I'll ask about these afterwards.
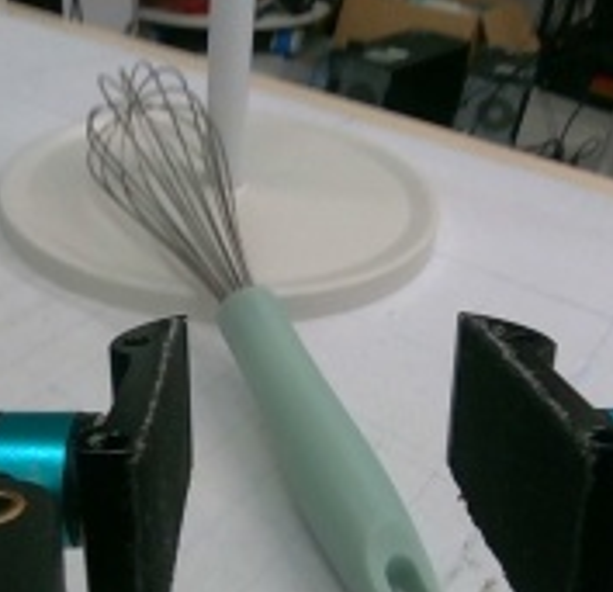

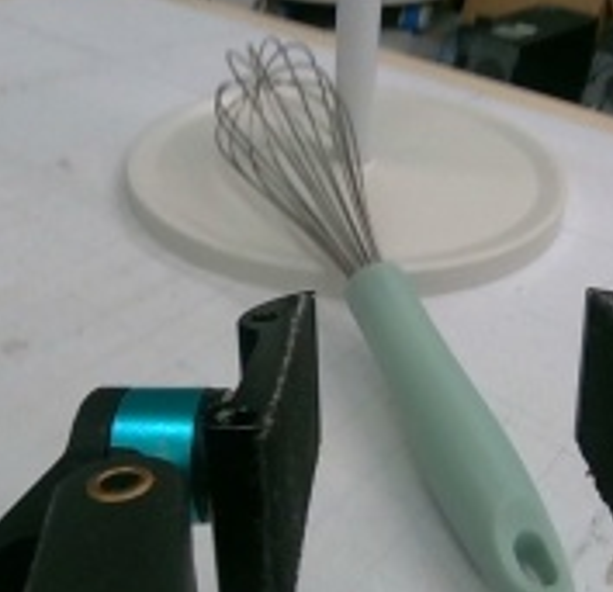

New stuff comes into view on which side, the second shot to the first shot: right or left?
Right

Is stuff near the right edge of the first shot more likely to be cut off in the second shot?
Yes

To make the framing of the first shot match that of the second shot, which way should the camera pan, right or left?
Left

